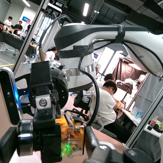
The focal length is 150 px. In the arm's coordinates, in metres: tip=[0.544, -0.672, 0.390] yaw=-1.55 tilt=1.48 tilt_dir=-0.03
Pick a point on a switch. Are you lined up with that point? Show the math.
Switch: at (72, 137)
Spot straight below the gripper: (51, 132)
Gap right in the image ≈ 0.017 m
Gap up in the image ≈ -0.022 m
Image right, in the arm's axes = (cos(yaw), sin(yaw)) = (cos(-1.55), sin(-1.55)) = (0.021, -1.000)
Image up, in the arm's axes = (-sin(yaw), cos(yaw)) = (1.000, 0.021)
Move = gap right × image right + gap up × image up = 0.017 × (0.021, -1.000) + (-0.022) × (1.000, 0.021) = (-0.022, -0.017) m
New position = tip + move = (0.544, -0.672) + (-0.022, -0.017) = (0.522, -0.689) m
Distance to move = √((-0.022)² + (-0.017)²) = 0.028 m
Lined up (within 0.02 m)? 0.028 ≥ 0.02, so no
